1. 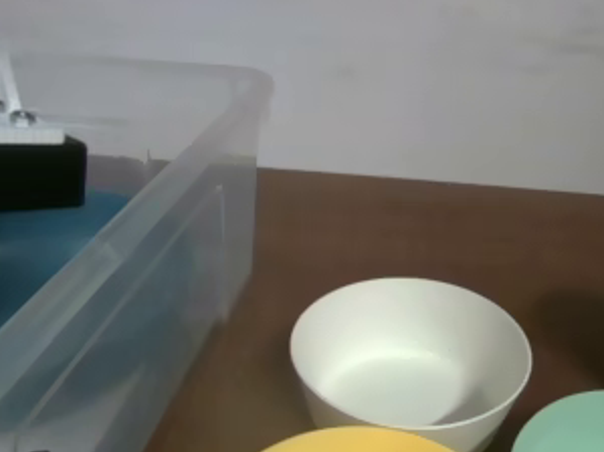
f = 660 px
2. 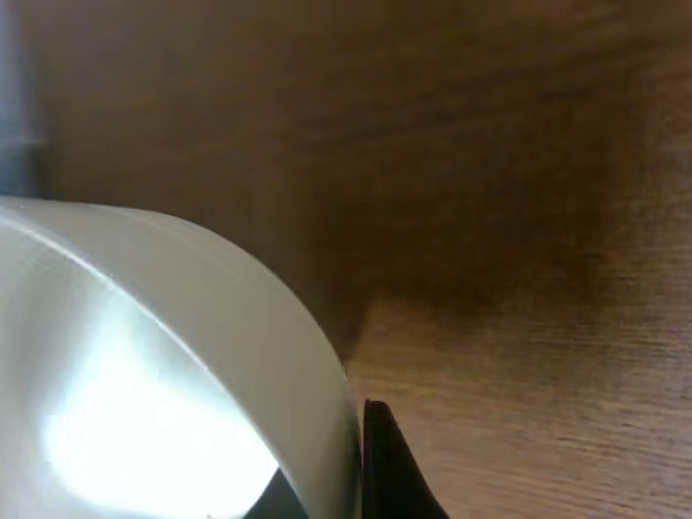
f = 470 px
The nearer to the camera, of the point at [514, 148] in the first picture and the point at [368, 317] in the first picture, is the point at [368, 317] in the first picture.
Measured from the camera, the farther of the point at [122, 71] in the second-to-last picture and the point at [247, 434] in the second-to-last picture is the point at [122, 71] in the second-to-last picture.
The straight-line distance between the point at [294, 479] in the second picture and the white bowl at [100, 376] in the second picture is 9 cm.
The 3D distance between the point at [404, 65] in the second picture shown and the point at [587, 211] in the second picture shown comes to 5 cm.
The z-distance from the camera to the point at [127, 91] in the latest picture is 17 cm.
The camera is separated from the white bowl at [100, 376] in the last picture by 12 cm.
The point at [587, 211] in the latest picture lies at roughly 10 cm from the camera.
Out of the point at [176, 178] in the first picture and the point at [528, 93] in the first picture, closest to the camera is the point at [176, 178] in the first picture.
